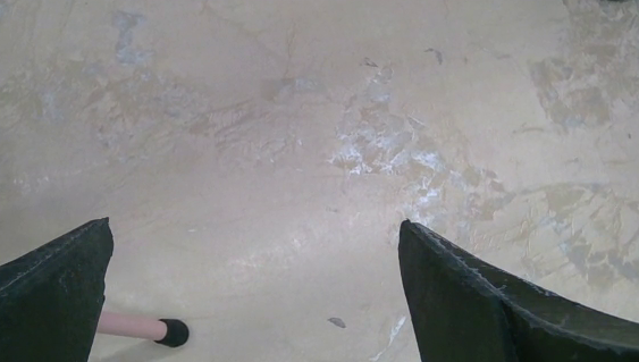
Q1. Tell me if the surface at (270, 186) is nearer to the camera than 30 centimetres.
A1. no

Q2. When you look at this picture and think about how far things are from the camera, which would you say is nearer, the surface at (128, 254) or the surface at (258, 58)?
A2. the surface at (128, 254)

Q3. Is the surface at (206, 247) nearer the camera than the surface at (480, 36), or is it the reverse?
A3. the surface at (206, 247)

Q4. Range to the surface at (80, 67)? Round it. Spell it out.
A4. forty-one centimetres

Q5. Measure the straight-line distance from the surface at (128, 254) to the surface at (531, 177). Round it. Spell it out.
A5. thirty-seven centimetres

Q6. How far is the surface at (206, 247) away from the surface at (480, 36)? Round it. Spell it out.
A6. thirty-four centimetres

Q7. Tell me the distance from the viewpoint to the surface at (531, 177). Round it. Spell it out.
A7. forty-seven centimetres

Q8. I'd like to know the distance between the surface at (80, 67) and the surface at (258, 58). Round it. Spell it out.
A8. sixteen centimetres

